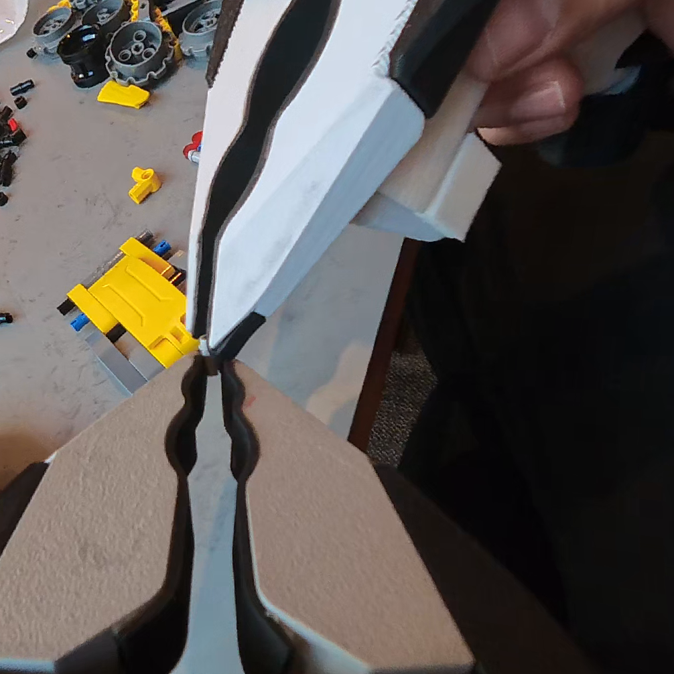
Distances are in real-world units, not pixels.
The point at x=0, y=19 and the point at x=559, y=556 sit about 49.6 centimeters from each other.
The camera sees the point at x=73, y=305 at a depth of 22.8 centimeters.
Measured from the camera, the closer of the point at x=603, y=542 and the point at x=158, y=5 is the point at x=603, y=542.
